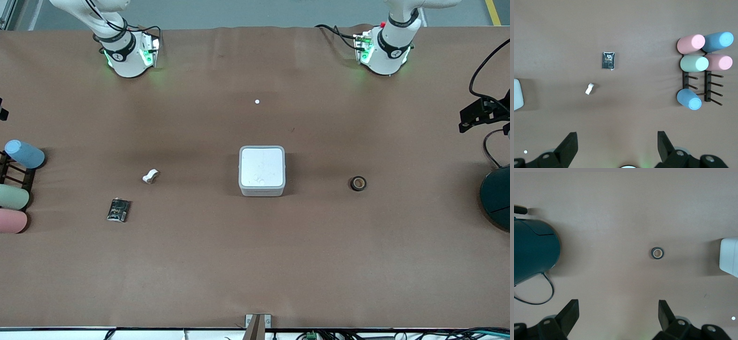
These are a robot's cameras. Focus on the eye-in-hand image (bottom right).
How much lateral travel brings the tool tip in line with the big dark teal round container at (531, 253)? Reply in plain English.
Roughly 293 mm to the left.

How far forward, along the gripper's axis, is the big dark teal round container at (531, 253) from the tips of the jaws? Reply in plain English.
267 mm ahead.

